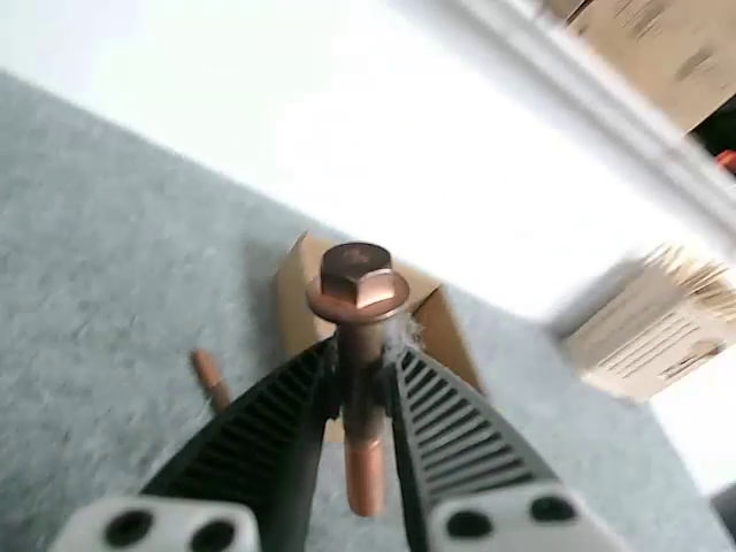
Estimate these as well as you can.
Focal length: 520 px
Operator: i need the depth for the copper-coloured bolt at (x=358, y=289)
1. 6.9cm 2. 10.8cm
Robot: 2
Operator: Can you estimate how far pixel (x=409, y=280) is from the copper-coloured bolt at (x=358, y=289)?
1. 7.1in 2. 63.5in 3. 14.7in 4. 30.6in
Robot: 3
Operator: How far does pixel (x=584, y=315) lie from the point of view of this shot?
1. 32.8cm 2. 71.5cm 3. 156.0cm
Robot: 2
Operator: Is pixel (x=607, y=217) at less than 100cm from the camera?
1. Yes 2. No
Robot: 1
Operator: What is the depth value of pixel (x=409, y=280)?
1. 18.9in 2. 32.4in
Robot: 1
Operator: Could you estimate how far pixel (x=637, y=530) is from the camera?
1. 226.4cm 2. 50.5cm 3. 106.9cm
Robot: 2
